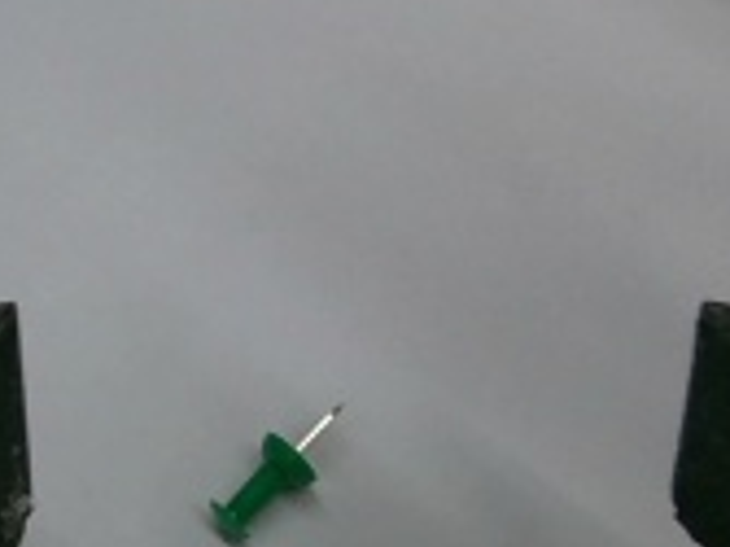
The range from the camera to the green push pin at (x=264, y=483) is 123 mm.
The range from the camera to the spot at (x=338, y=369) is 139 mm.
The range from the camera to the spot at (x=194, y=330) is 141 mm.
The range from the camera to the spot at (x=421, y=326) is 144 mm.
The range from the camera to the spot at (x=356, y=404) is 136 mm.
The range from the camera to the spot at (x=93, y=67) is 173 mm.
